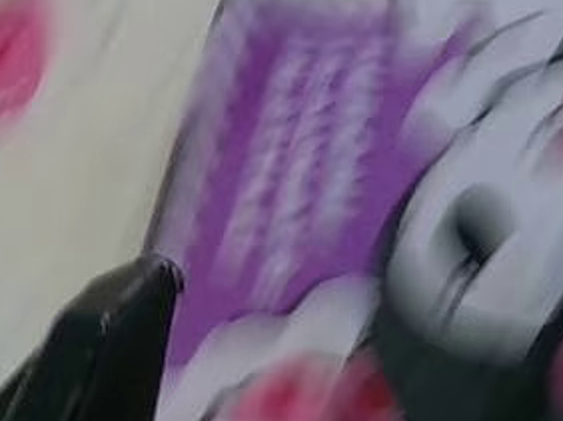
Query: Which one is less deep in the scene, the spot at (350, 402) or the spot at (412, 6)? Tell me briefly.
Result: The spot at (350, 402) sits closer.
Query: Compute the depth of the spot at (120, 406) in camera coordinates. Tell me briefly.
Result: Somewhere near 0.089 m.
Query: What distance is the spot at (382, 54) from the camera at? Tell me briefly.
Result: Depth: 0.200 m.
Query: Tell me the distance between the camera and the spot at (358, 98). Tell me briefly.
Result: 0.198 m.
